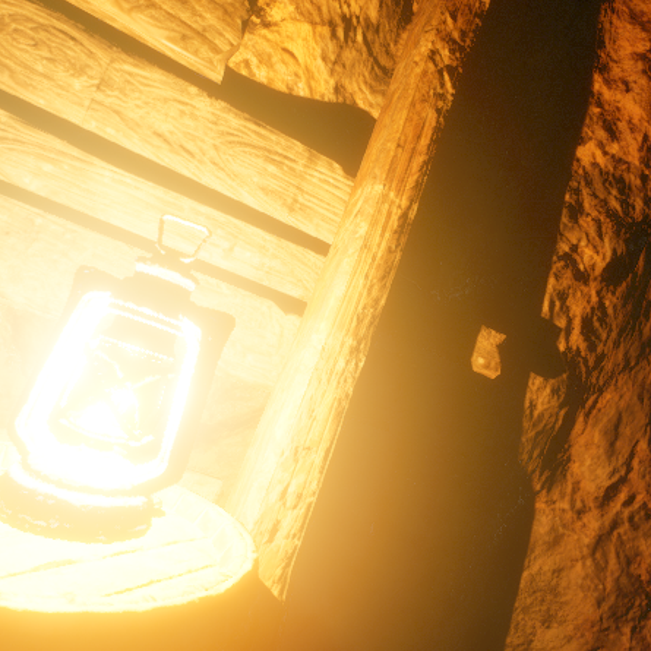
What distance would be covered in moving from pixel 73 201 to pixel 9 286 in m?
0.26

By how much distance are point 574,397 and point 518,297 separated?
60 cm

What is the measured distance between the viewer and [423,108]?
1.27 m

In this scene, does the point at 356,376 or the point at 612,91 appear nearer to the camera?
the point at 356,376

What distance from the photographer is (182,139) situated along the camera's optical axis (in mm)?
1344

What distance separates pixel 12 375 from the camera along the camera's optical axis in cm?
157

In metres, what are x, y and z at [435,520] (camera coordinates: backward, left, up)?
(-2.03, -0.50, -0.87)

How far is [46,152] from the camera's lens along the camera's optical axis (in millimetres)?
1247

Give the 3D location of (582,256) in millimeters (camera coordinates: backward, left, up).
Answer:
(-1998, -1132, 299)

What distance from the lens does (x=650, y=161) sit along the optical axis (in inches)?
81.0

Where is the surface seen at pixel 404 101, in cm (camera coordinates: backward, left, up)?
(-126, -21, 59)

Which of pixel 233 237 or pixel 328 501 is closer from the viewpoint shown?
pixel 233 237

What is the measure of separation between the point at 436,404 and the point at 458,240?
0.68m

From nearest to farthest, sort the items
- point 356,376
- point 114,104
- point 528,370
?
point 356,376
point 114,104
point 528,370

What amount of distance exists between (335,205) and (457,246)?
582 millimetres

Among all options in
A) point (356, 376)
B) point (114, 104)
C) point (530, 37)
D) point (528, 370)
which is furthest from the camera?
point (528, 370)

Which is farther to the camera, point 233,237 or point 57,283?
point 233,237

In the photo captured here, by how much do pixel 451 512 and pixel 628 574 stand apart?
4.00ft

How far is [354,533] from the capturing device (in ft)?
6.41

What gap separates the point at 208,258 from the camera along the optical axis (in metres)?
1.37

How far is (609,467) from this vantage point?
2398 mm

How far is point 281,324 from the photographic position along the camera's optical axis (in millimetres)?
1404

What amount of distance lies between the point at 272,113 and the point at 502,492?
6.11 feet
